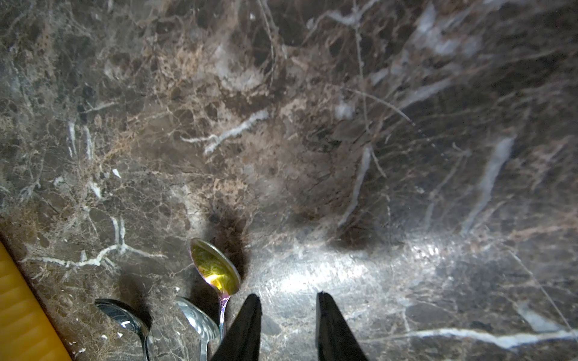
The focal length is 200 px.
To shift a zoomed-in viewing window from the gold spoon at pixel (219, 273) over to the all-metal spoon at pixel (117, 310), would the window move right or left? Return JSON.
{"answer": "left"}
Is the list [the all-metal spoon at pixel (117, 310), the gold spoon at pixel (219, 273)] already sorted by image x from smallest to largest, with x growing rightward? Return JSON.
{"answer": "yes"}
